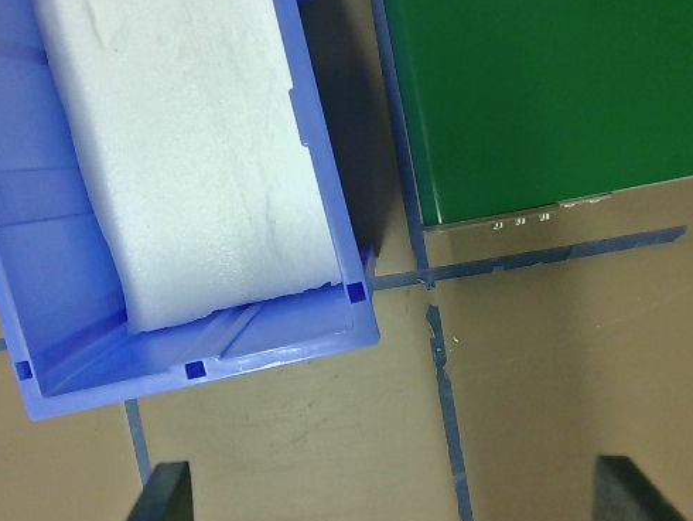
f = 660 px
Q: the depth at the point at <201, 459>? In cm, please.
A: Estimated at 51 cm.
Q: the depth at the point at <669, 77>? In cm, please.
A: Close to 38 cm.
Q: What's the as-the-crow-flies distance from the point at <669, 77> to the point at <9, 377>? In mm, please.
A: Roughly 509 mm.
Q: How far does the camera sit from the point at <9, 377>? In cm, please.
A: It's roughly 51 cm from the lens.
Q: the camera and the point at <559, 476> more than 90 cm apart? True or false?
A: false
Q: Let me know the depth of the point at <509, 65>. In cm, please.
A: It's 38 cm away.
